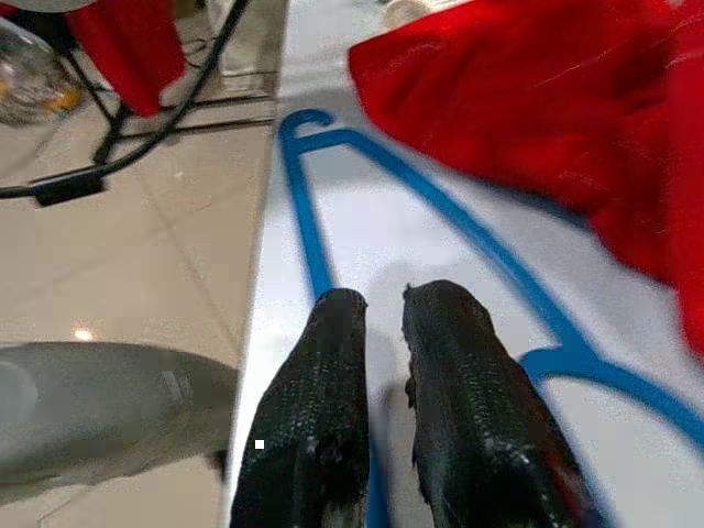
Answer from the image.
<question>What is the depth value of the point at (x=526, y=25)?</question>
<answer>19.5 cm</answer>
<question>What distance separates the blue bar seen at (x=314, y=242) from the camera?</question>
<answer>16.1 cm</answer>
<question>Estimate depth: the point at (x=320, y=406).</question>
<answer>6.1 cm</answer>
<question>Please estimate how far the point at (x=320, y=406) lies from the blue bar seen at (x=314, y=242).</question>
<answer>10.4 cm</answer>
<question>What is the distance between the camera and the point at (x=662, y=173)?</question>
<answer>12.0 cm</answer>
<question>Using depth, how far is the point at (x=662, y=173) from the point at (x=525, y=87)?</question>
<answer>6.4 cm</answer>
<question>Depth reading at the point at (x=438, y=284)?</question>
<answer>9.1 cm</answer>
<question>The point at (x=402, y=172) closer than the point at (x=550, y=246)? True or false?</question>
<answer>false</answer>
